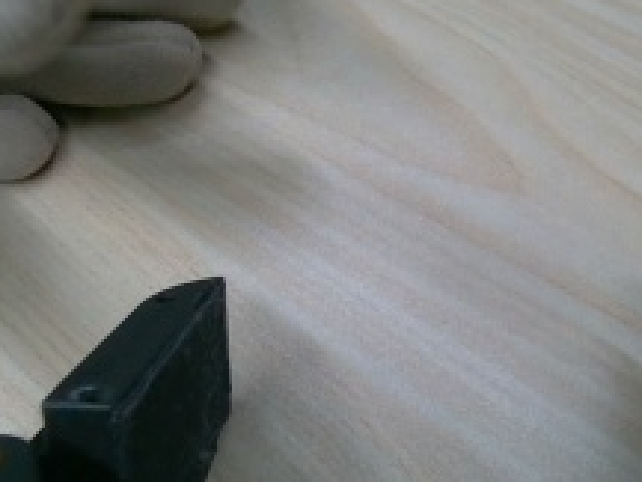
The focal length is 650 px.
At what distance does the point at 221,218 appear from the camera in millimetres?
127

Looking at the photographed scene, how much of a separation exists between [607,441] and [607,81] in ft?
0.27

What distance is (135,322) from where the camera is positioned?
0.08 metres

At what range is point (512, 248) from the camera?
118 millimetres

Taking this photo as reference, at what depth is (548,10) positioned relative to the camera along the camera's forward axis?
0.15 metres

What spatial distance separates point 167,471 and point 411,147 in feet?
0.28

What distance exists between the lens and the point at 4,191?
5.32 inches

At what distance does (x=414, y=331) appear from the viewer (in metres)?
0.11

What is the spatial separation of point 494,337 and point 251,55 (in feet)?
0.28

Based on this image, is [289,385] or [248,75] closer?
[289,385]

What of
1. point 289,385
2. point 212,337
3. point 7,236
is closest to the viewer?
point 212,337

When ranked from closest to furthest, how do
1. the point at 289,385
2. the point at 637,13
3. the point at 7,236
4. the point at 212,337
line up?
the point at 212,337
the point at 289,385
the point at 7,236
the point at 637,13

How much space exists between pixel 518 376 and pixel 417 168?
0.154 feet

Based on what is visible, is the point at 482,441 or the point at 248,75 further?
the point at 248,75

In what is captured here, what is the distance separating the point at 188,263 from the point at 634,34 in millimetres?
113

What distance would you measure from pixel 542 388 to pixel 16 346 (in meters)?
0.09

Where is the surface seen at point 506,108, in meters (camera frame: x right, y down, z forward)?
(0.040, -0.028, 0.137)

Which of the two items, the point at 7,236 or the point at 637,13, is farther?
the point at 637,13

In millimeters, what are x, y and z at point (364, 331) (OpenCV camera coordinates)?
(8, 16, 112)

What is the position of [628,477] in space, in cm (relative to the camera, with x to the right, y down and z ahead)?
(4.8, 3.7, 9.4)

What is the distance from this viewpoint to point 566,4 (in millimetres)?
154

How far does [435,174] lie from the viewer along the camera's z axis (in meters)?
0.13

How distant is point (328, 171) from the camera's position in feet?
0.43
